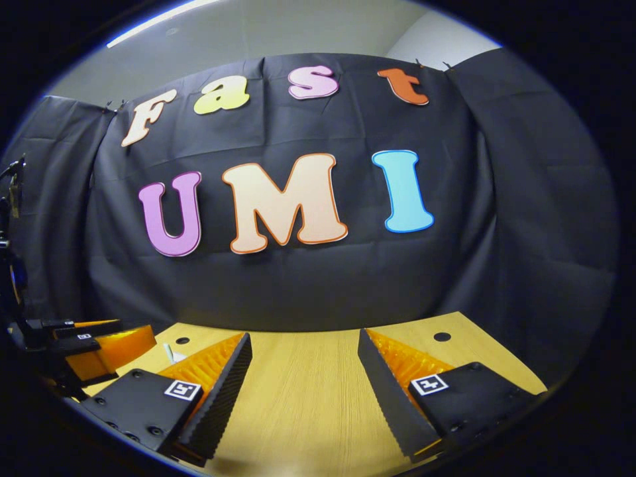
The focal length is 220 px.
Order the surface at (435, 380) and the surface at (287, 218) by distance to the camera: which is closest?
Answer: surface at (435, 380)
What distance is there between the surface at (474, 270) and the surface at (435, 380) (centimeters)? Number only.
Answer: 77.3
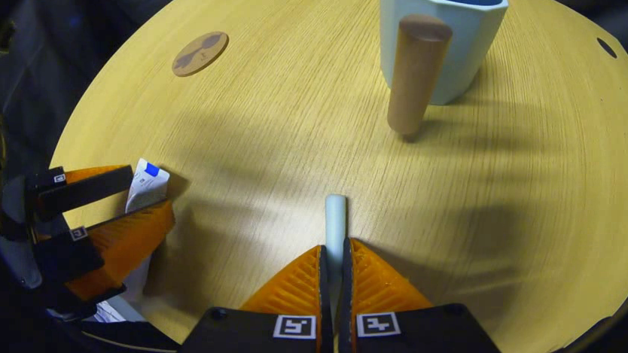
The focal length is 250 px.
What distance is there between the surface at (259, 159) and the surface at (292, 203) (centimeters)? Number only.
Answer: 4.7
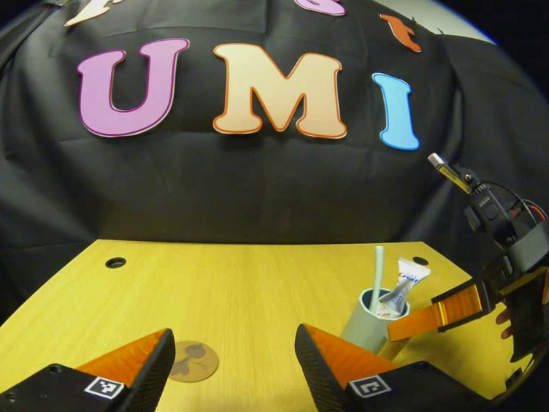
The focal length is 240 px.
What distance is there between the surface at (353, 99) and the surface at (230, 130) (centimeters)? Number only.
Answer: 36.1
